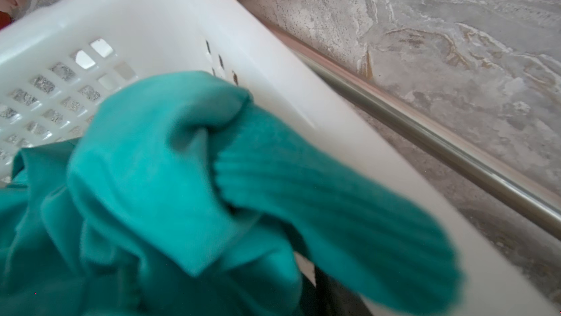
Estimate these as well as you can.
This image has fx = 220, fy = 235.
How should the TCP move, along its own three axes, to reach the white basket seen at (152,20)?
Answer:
Left: 59 mm, up: 86 mm and forward: 62 mm.
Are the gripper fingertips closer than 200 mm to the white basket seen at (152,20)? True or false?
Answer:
True.
